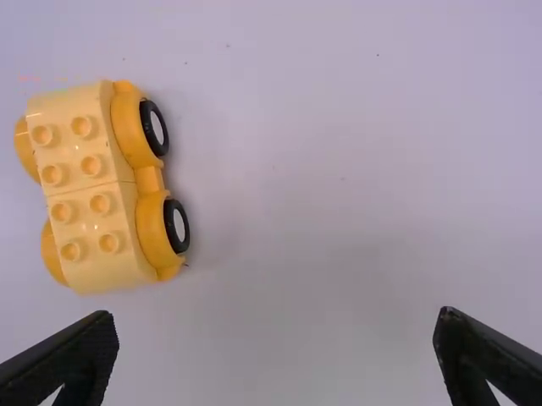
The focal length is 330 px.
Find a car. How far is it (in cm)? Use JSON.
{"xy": [94, 190], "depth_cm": 13.5}
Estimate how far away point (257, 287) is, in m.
0.177
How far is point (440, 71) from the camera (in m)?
0.172
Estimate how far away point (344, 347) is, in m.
0.179
